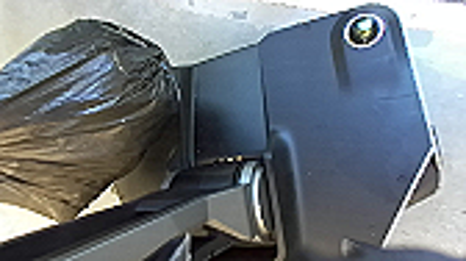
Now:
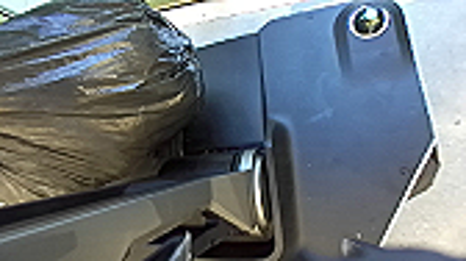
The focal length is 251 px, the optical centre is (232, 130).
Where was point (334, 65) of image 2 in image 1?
[331, 75]
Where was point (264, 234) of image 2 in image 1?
[266, 241]
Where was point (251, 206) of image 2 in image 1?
[250, 218]
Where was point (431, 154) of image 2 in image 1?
[428, 163]
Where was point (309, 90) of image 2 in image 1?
[308, 101]
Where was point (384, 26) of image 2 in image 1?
[378, 36]
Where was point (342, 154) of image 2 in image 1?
[341, 163]
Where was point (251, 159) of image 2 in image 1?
[250, 173]
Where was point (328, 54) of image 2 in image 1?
[326, 65]
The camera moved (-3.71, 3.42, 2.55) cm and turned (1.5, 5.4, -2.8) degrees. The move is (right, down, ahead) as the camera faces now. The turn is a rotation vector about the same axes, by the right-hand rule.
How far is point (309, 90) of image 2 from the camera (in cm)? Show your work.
Match in image 1: (308, 101)
Lens distortion: small
Without the rotation = (308, 101) rotated by (-1.5, -5.4, 2.8) degrees = (284, 111)
Shift in x = 284 - 309 = -25 px
Pixels from centre = 284 - 232 = 52 px
Depth = (focal length * move right - pixels from centre * move ahead) / shift = (251 * (-3.71) - 52 * 2.55) / (-25) = (-931.21 - 132.6) / (-25) = -1063.81 / (-25) = 42.6 cm
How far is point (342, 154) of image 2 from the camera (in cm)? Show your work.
Match in image 1: (341, 163)
Lens distortion: small
Without the rotation = (341, 163) rotated by (-1.5, -5.4, 2.8) degrees = (312, 173)
Shift in x = 312 - 342 = -30 px
Pixels from centre = 312 - 232 = 80 px
Depth = (focal length * move right - pixels from centre * move ahead) / shift = (251 * (-3.71) - 80 * 2.55) / (-30) = (-931.21 - 204) / (-30) = -1135.21 / (-30) = 37.8 cm
